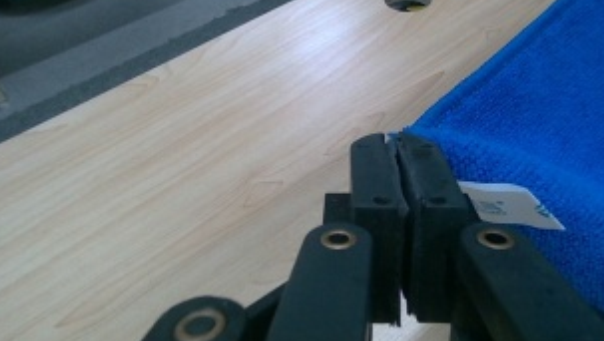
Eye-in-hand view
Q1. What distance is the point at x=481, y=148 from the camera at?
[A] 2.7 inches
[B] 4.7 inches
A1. B

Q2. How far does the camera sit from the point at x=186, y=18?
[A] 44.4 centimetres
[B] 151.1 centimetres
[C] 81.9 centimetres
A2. B

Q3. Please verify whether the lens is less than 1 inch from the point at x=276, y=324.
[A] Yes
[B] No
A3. B

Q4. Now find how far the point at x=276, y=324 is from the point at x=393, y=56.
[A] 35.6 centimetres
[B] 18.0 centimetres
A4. A

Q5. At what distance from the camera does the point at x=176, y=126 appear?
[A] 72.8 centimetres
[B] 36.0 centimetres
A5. B

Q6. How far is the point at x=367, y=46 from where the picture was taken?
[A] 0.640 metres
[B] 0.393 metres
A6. B

